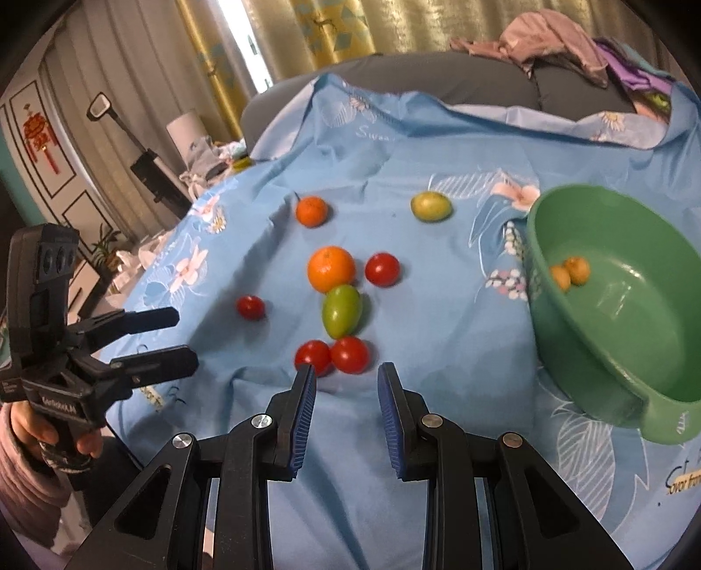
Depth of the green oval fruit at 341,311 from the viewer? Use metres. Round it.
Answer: 0.21 meters
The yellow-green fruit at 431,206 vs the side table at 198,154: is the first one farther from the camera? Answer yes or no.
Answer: no
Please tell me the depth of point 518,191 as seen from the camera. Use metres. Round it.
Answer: 0.26 meters
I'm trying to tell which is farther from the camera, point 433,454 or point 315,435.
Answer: point 315,435
